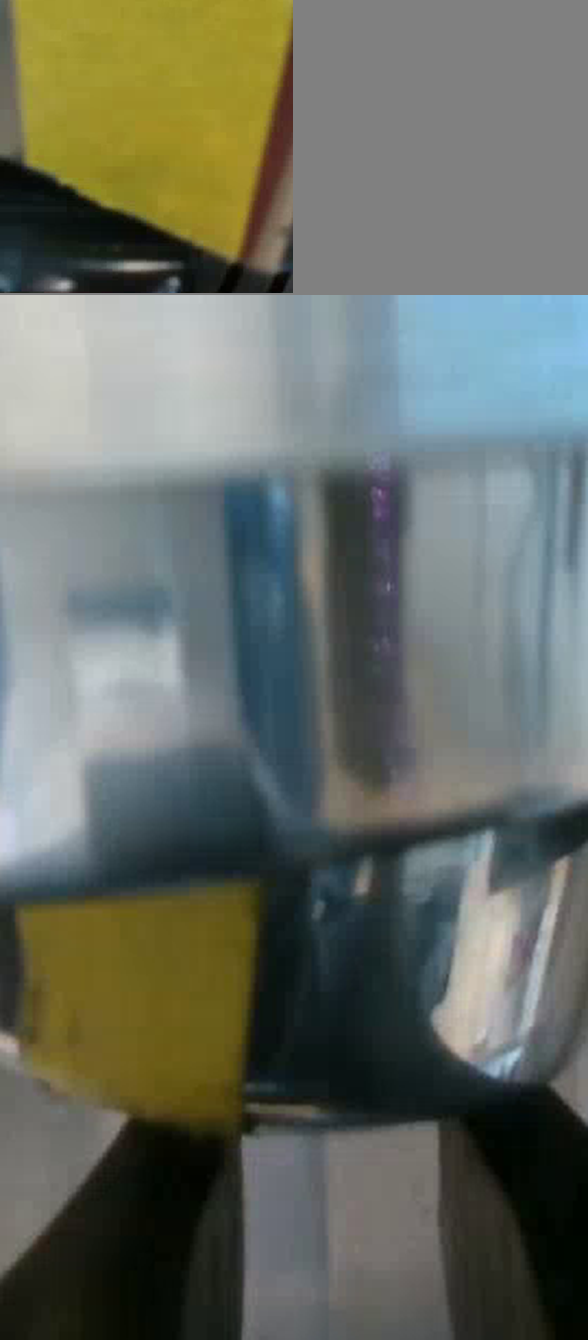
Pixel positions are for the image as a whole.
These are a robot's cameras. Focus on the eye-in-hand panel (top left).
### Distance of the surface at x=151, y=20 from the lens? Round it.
Approximately 3 inches

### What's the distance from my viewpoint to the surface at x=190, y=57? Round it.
Approximately 3 inches

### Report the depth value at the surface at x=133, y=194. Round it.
Approximately 4 inches

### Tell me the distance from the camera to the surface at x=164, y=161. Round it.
Approximately 3 inches

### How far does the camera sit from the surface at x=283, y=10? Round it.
Approximately 3 inches

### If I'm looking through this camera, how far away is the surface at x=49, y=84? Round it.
Approximately 3 inches

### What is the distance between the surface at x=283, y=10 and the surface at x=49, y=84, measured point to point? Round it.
Approximately 1 inch

